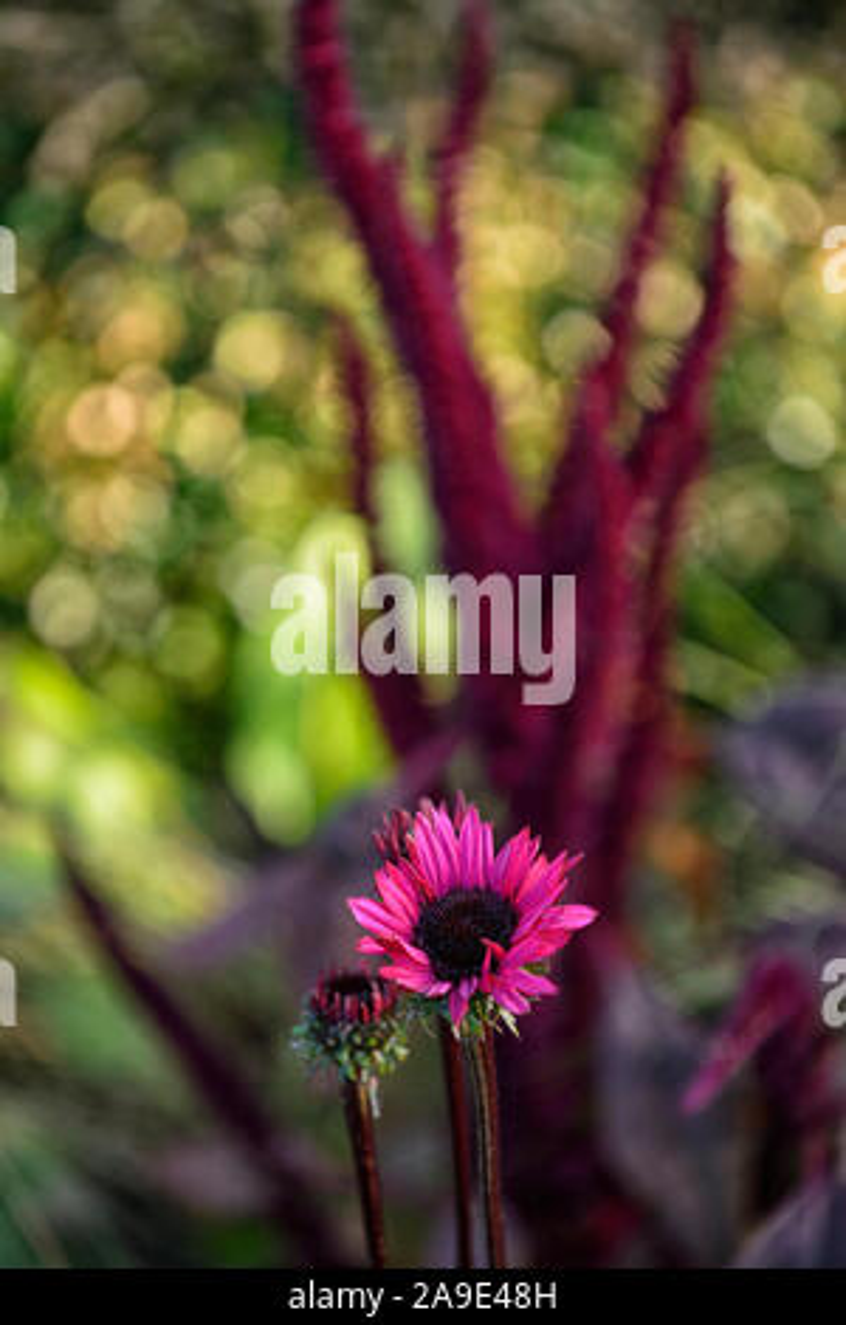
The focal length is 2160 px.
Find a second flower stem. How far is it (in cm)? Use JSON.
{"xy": [489, 1140], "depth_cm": 62.0}
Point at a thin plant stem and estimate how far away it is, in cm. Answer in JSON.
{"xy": [458, 1143], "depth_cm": 68.1}
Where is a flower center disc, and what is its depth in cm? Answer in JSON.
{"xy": [463, 931], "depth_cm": 57.7}
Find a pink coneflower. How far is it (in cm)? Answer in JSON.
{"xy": [469, 911], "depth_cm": 58.6}
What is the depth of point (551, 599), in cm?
89.8
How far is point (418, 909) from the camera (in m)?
0.59
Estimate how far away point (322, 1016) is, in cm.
61.8
